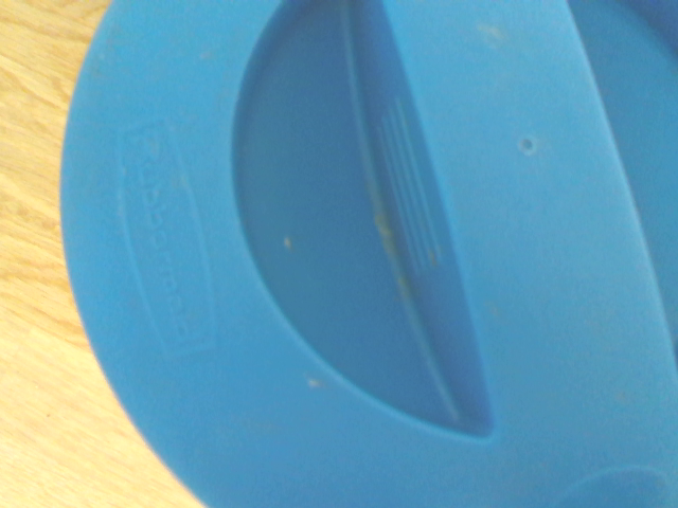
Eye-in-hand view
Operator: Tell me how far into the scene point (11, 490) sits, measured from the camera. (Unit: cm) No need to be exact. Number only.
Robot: 31
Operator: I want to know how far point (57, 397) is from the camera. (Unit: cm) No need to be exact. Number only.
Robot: 32
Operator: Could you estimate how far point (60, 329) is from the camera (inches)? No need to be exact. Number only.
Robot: 13
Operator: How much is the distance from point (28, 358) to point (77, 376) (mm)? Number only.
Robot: 26
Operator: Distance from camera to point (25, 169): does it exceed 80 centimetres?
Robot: No.
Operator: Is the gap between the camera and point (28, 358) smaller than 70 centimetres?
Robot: Yes.
